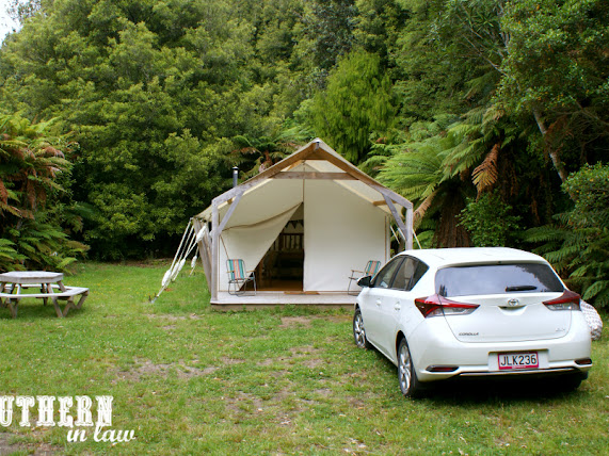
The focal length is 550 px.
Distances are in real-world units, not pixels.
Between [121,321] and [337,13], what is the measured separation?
1842 cm

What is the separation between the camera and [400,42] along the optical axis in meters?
19.1

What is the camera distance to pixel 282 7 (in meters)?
30.9

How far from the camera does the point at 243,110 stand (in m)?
19.8

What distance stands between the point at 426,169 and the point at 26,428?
10711 mm

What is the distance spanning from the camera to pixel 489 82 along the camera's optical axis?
41.3 ft

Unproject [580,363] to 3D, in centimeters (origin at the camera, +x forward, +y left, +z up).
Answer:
(482, -240, -118)

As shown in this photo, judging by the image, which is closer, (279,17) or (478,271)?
(478,271)

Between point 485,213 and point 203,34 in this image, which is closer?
point 485,213

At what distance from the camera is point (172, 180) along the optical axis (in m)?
18.5

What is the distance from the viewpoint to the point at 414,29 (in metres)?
18.6

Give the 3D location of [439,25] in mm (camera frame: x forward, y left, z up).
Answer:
(10879, -2670, 4008)

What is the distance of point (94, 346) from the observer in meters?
7.11

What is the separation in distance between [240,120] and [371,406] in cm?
1618

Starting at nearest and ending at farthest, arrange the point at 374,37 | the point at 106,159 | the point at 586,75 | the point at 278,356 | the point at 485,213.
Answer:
the point at 278,356 < the point at 586,75 < the point at 485,213 < the point at 106,159 < the point at 374,37

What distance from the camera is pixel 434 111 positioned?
19.0 metres

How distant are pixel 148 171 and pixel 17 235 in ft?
19.9

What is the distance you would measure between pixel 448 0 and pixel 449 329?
316 inches

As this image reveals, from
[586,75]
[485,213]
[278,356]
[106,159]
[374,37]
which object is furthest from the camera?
[374,37]

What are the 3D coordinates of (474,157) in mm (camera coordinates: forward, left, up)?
(11763, -3609, 1510)

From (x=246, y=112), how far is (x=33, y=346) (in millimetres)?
14248

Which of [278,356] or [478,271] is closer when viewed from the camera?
[478,271]

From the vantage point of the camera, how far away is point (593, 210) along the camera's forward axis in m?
8.92
